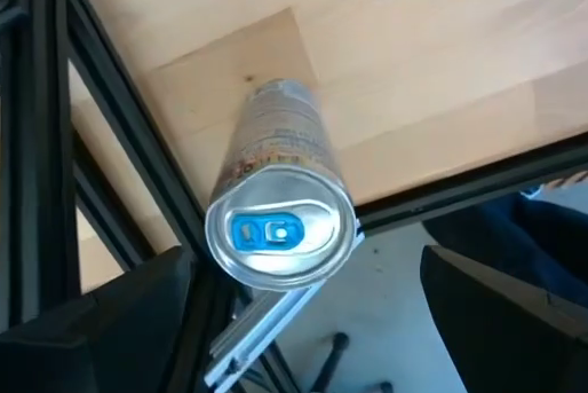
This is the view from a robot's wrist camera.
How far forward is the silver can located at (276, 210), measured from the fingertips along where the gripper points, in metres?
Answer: about 0.014 m
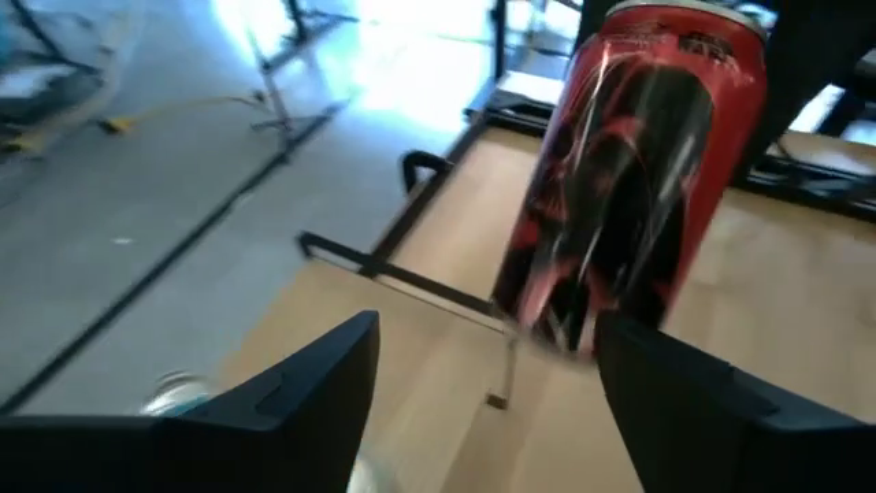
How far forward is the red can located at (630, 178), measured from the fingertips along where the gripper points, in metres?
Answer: about 0.018 m
